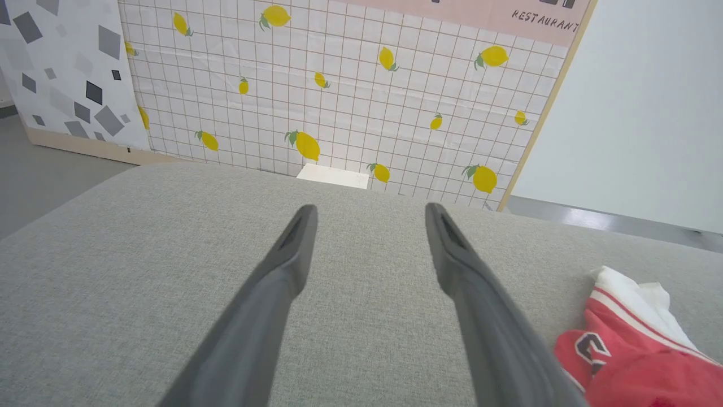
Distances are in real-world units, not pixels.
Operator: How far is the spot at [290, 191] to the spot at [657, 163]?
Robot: 136.8 cm
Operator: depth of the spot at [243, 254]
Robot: 25.8 cm
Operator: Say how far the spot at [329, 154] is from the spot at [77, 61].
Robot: 85.2 cm
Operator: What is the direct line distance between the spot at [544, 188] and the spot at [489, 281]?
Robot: 122.9 cm
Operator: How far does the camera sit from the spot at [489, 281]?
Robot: 7.3 cm
